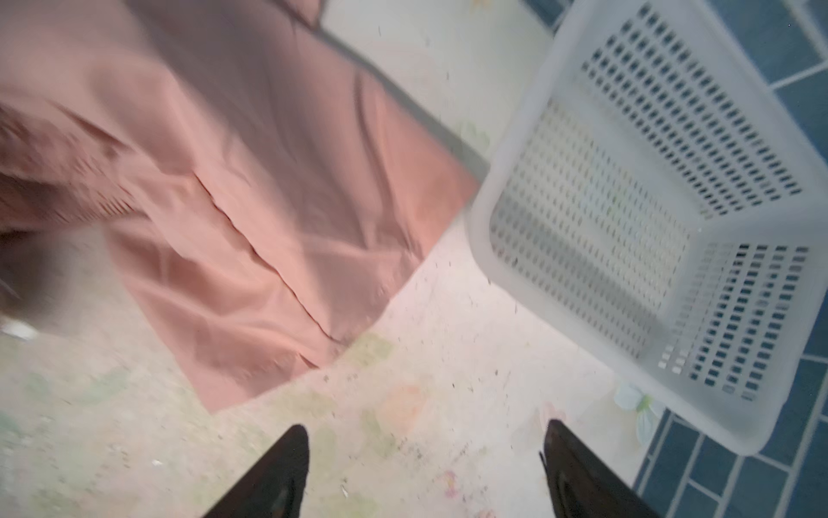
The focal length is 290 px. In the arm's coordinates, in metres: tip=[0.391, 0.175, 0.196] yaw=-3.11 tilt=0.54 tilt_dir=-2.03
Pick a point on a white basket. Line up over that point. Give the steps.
White basket: at (648, 223)
Spot straight below the gripper: (364, 330)
Offset right in the picture ≈ 0.349 m
Offset up in the picture ≈ 0.106 m
Picture right, in the arm's axes = (cos(yaw), sin(yaw)) = (cos(-3.11), sin(-3.11)) = (-1.000, -0.032)
Picture up, in the arm's axes = (-sin(yaw), cos(yaw)) = (0.032, -1.000)
Move = offset right × picture right + offset up × picture up = 0.349 × (-1.000, -0.032) + 0.106 × (0.032, -1.000) = (-0.346, -0.117) m
Target = tip + move = (0.391, 0.175) + (-0.346, -0.117) = (0.045, 0.058) m
Distance to move = √((-0.346)² + (-0.117)²) = 0.365 m
Lined up to begin with (within 0.02 m)? 0.365 ≥ 0.02, so no
